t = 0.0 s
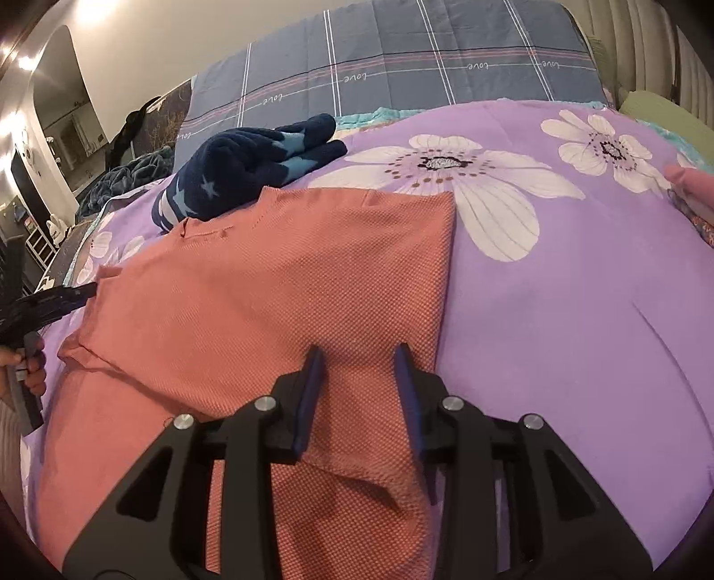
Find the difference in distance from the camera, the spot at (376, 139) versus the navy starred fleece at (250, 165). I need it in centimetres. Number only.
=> 9.8
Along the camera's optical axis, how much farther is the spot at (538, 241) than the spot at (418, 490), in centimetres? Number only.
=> 5.2
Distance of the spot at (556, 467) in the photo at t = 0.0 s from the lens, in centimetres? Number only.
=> 4.7
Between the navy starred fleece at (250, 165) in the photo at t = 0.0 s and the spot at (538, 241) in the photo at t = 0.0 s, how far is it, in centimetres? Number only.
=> 26.6
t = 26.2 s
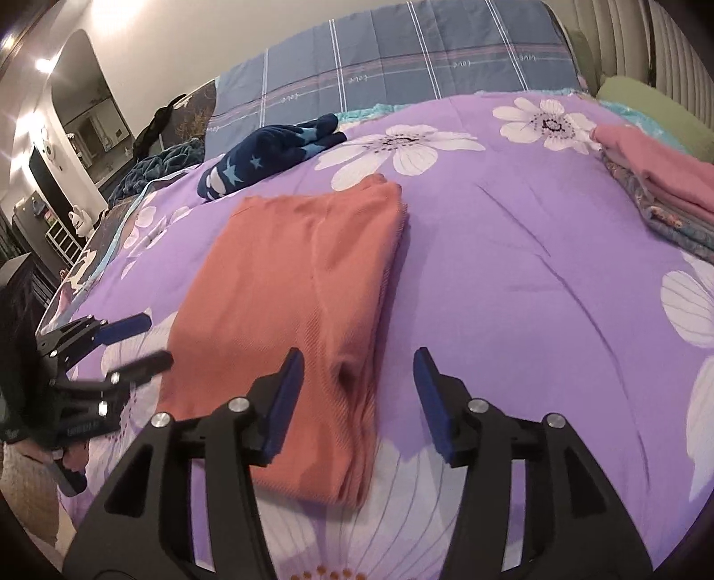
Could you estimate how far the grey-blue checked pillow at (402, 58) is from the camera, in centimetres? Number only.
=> 69.8
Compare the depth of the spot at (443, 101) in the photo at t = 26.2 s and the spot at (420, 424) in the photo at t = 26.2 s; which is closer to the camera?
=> spot at (420, 424) in the photo at t = 26.2 s
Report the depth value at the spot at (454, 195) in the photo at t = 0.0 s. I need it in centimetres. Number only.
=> 16.3
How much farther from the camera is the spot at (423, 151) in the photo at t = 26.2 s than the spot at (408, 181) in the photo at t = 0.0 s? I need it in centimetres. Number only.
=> 11.2
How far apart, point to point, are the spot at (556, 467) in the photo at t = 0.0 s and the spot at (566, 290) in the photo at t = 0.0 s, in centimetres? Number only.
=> 8.1
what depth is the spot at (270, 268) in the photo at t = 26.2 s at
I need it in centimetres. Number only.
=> 21.9
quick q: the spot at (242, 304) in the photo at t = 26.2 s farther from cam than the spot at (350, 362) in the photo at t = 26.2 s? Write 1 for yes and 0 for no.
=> 1
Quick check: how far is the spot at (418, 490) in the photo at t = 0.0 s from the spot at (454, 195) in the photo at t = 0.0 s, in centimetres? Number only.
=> 16.1
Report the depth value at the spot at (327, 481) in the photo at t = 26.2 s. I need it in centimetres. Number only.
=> 10.7
